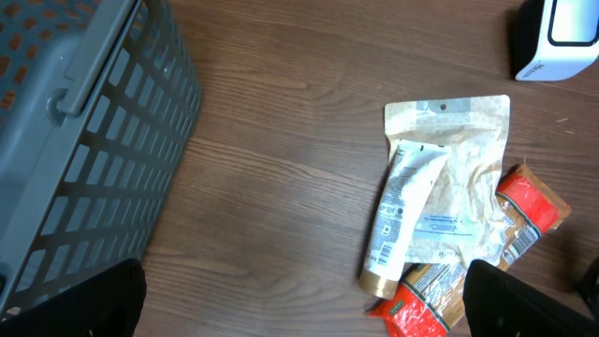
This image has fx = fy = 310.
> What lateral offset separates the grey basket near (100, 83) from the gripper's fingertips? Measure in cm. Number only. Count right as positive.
-12.3
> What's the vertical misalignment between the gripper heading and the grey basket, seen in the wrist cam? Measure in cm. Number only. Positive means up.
3.8
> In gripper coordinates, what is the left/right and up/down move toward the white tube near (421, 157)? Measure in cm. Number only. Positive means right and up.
[16.2, -9.3]
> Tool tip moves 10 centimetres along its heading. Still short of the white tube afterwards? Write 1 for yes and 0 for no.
1
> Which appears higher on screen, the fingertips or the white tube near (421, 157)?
the white tube near (421, 157)
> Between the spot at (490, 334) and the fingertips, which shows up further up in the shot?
the fingertips
